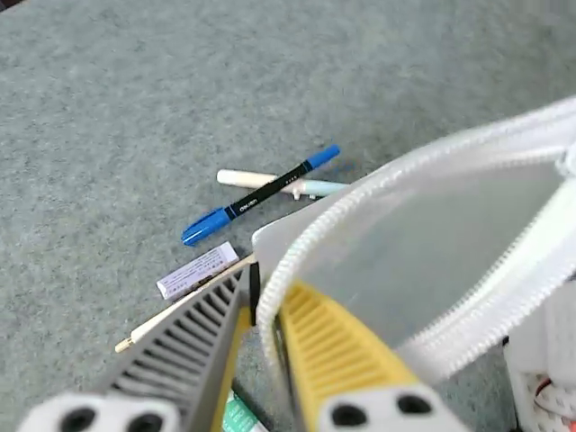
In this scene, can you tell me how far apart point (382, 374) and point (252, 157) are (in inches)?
10.79

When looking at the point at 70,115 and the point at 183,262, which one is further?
the point at 70,115

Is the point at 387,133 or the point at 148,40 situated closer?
the point at 387,133

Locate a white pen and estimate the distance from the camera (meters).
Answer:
[238,178], 0.331 meters

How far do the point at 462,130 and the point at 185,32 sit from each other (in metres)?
0.271

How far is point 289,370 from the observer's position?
0.102 m

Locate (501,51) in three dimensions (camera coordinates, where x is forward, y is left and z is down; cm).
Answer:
(37.8, -20.5, -14.7)

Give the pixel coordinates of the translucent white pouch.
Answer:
(432, 261)

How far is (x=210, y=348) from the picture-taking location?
9.3 cm

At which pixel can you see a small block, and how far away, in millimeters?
(199, 271), 302 millimeters

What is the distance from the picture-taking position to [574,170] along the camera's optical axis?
0.122 meters

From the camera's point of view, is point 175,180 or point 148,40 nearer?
point 175,180

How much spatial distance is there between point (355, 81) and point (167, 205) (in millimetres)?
199

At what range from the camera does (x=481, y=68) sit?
37.1 centimetres

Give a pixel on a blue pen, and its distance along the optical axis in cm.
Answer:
(262, 194), 31.7 cm

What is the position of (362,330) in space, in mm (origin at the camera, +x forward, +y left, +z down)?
(99, -20, 29)

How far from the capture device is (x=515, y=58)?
14.77 inches

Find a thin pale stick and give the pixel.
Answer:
(157, 319)

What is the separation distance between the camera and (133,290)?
306 mm

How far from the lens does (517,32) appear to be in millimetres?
386

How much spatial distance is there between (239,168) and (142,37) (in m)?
0.174

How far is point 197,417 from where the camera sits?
76 mm
